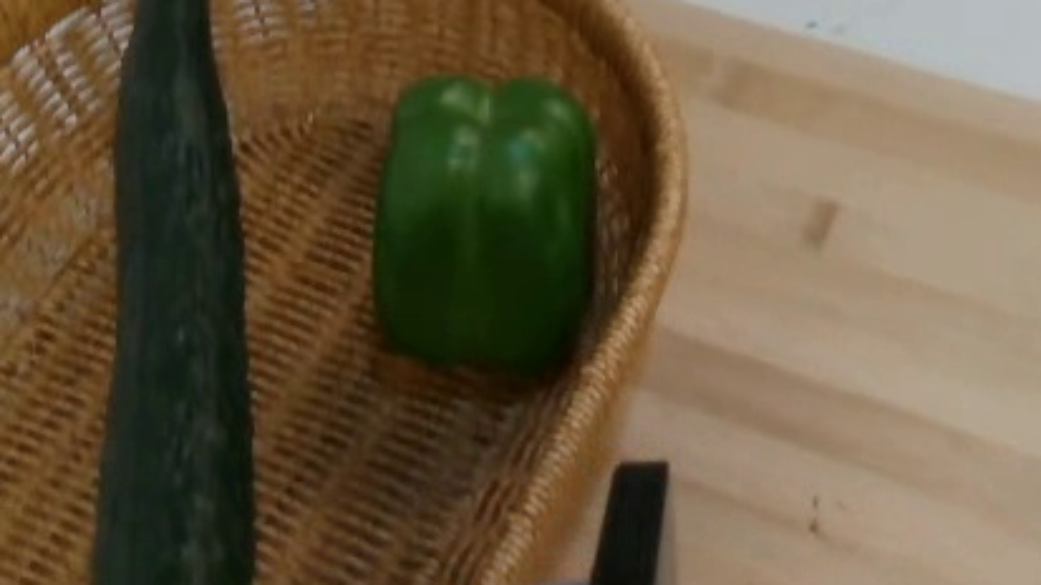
Tell me how far into the scene the glossy green bell pepper sits, measured from the camera.
1. 64.5 centimeters 2. 136.9 centimeters 3. 93.9 centimeters 4. 44.2 centimeters
4. 44.2 centimeters
What width must the gripper clear to close on the glossy green bell pepper?
1. 2.1 centimeters 2. 6.5 centimeters 3. 3.7 centimeters
2. 6.5 centimeters
